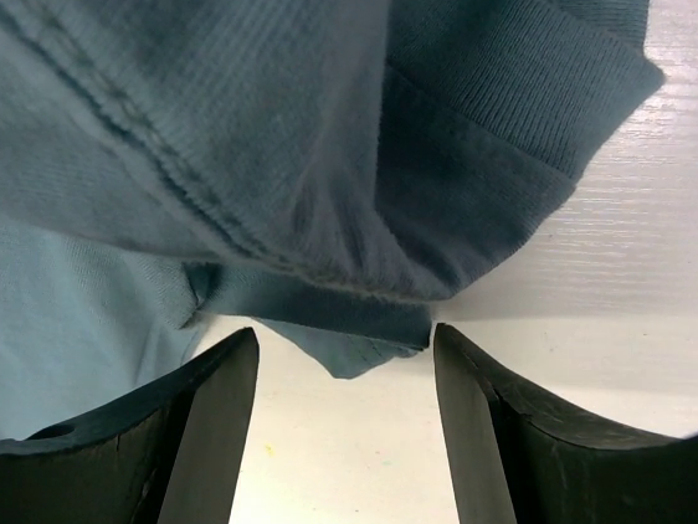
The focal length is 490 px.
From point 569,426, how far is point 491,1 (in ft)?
0.224

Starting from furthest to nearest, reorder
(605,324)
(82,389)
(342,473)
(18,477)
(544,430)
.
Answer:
1. (342,473)
2. (82,389)
3. (605,324)
4. (544,430)
5. (18,477)

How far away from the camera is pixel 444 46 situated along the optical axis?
83mm

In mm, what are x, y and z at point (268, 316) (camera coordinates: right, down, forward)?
(-22, 15, 135)

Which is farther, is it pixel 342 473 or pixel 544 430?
pixel 342 473

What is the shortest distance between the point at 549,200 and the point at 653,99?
0.046 metres

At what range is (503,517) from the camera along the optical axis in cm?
7.5

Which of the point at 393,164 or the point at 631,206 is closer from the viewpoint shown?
the point at 393,164

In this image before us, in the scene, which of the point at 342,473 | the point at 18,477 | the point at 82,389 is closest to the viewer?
the point at 18,477

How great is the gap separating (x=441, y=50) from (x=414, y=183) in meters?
0.023

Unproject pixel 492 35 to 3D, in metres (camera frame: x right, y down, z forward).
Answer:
(0.023, -0.037, 0.080)

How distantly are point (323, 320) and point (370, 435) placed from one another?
0.304 ft

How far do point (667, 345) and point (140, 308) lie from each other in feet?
0.549

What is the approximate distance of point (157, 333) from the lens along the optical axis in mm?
172

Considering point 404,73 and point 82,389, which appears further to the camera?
point 82,389

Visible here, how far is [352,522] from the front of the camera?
0.888 feet

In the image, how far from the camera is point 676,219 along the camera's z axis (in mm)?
120

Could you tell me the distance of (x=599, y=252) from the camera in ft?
0.426

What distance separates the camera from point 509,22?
0.079 metres

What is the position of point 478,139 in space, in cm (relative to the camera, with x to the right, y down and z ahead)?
(2.2, -2.0, 8.2)

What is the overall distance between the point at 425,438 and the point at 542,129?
0.156 m

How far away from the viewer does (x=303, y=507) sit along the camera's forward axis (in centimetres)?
26.9

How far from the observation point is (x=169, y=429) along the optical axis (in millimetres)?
82
